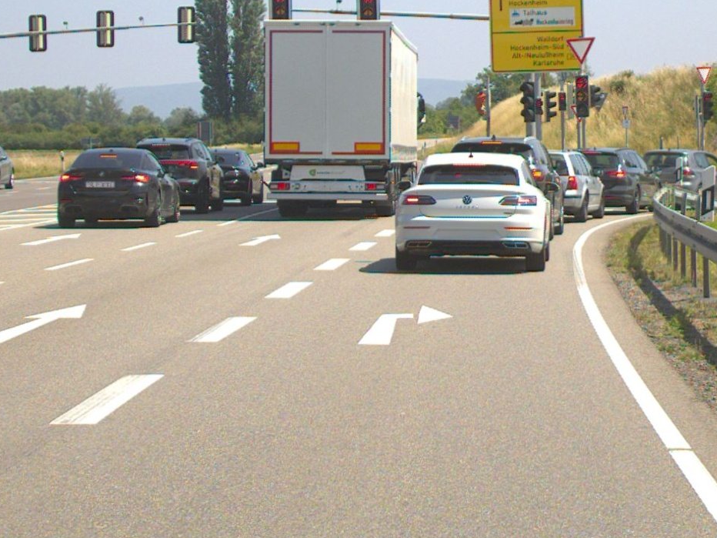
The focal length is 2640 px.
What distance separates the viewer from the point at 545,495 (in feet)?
37.7

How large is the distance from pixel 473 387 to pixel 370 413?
1.75m

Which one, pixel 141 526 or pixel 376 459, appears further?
pixel 376 459

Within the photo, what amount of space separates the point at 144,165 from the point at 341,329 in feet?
87.9

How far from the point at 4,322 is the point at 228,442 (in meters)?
9.37

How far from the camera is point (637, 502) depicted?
37.2ft

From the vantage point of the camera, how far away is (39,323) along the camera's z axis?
22.7 m

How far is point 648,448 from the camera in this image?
13.3 m

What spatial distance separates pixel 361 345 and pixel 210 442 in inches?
258

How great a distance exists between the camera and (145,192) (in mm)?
47847

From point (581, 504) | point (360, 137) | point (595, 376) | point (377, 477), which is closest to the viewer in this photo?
point (581, 504)

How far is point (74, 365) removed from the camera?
18350mm

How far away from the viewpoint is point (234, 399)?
1561 cm

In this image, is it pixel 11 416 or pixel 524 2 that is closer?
pixel 11 416

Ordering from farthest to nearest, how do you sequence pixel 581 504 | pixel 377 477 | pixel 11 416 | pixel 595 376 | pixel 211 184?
pixel 211 184
pixel 595 376
pixel 11 416
pixel 377 477
pixel 581 504

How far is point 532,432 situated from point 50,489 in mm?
3232

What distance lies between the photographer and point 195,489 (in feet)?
38.4

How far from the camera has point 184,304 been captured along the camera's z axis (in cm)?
2483

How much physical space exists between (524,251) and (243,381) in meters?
14.4

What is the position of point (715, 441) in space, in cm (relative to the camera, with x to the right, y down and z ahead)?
(185, 88, 1361)

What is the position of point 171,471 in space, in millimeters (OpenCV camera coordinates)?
(-877, 940, 12393)

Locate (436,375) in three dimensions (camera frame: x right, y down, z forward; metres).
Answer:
(0.52, 0.69, 17.41)
